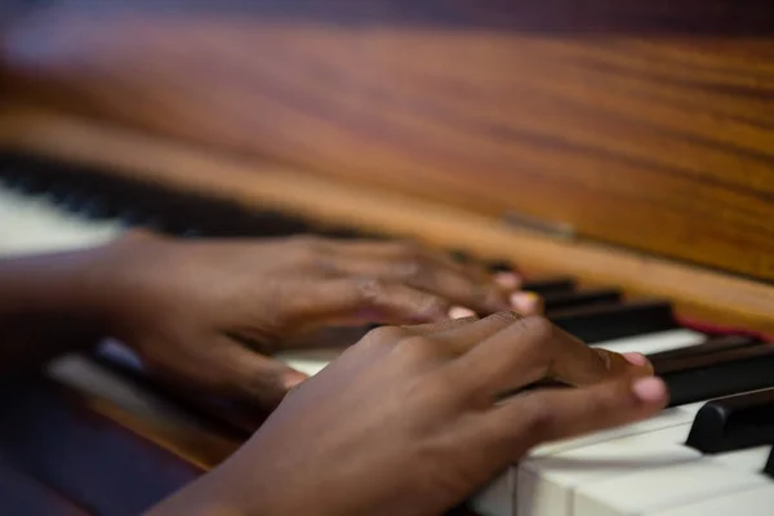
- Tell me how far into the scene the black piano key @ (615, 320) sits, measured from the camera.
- The black piano key @ (615, 320) appears at a camera distance of 737 mm.
